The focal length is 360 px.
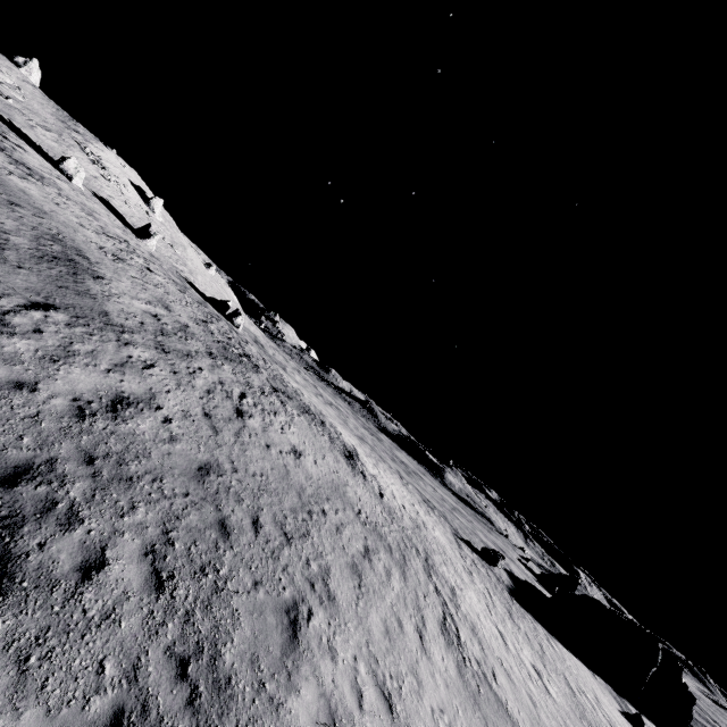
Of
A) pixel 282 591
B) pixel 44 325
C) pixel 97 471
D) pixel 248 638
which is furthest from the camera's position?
pixel 44 325

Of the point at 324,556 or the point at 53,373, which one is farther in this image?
the point at 324,556

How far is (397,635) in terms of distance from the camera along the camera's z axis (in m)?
10.6

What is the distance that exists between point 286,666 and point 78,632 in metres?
3.61

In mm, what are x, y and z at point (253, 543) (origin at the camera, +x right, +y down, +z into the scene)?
(-2608, 4284, 8648)

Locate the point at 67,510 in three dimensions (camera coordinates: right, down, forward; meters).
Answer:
(-4.86, 2.41, 5.96)

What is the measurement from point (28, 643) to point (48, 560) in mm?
1125

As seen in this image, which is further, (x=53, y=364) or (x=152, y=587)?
(x=53, y=364)

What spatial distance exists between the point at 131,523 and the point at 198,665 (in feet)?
8.67

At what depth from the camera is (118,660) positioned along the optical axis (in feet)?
15.8

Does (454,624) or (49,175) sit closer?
(454,624)

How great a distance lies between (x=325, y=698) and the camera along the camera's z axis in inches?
266

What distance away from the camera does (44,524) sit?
554cm

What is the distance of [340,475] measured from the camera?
59.0ft

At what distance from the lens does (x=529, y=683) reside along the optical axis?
56.3 ft

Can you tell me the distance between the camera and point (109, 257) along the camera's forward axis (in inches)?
750

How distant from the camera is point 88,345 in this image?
9.93 metres

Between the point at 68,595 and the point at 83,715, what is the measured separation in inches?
57.1

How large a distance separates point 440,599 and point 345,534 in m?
6.29

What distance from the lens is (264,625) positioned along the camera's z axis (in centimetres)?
699

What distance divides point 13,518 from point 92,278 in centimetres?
1144

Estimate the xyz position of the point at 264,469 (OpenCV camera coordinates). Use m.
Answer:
(-3.28, 3.50, 11.99)

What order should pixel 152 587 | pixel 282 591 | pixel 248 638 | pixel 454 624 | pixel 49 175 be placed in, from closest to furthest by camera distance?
pixel 152 587 < pixel 248 638 < pixel 282 591 < pixel 454 624 < pixel 49 175
